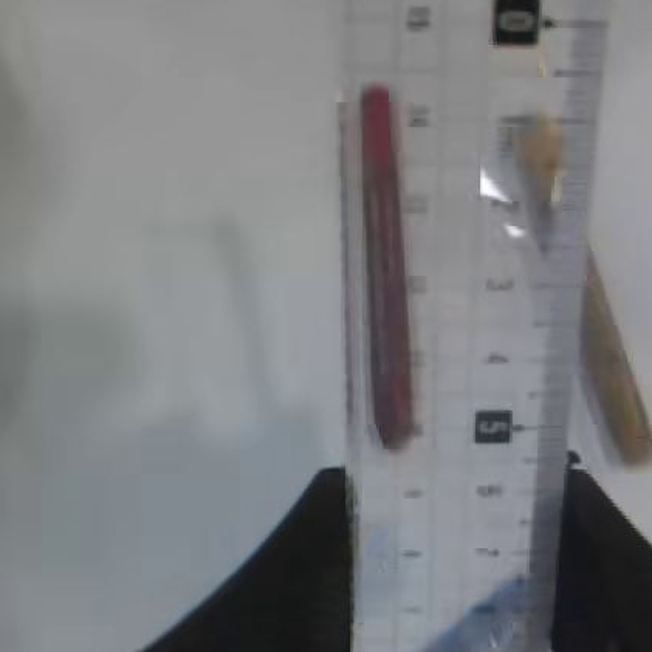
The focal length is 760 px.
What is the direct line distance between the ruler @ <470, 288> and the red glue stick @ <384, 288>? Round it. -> roughly 0.01 meters
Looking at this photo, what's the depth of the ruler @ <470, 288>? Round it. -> roughly 0.10 meters
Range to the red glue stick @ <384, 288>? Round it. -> roughly 0.10 meters
